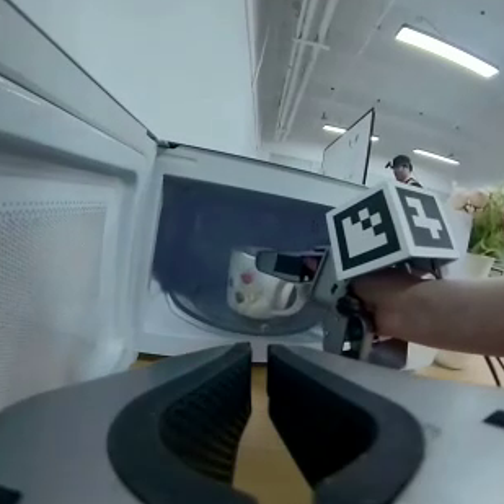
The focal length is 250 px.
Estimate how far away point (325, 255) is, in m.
0.210
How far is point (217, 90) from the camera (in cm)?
116.5
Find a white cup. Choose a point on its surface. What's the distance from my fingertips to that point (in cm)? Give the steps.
Where the fingertips would meet: pixel (280, 336), depth ~ 11.0 cm
White cup: pixel (258, 294), depth ~ 32.0 cm
Forward = object depth - fingertip depth = 32.0 - 11.0 = 21.0 cm
Right of the fingertips ~ -1.5 cm
Down from the fingertips ~ 4.1 cm
Total distance = sqrt(forward**2 + right**2 + down**2) = sqrt(21.0**2 + (-1.5)**2 + 4.1**2) = 21.4 cm
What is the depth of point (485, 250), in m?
0.320
